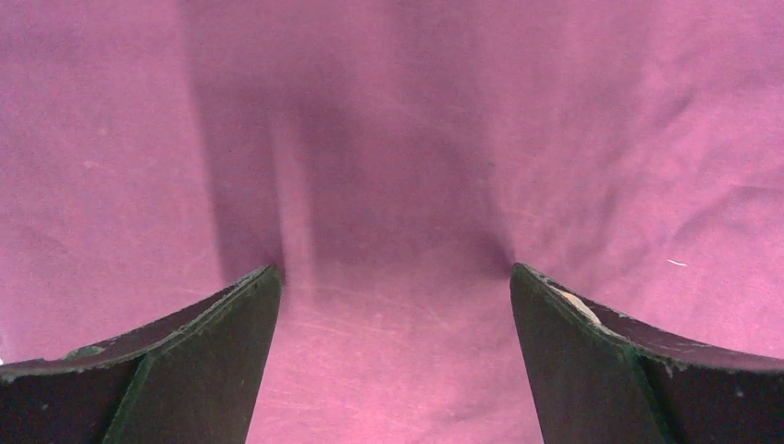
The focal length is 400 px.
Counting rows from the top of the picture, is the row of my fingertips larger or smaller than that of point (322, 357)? smaller
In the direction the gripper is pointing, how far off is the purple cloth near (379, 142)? 2.7 cm
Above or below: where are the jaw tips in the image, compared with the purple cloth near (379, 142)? below
